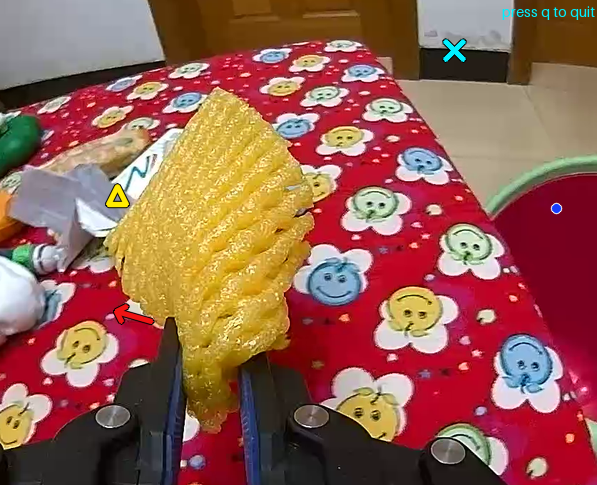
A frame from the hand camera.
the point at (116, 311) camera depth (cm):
21
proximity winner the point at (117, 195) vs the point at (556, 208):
point at (117, 195)
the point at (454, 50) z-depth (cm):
141
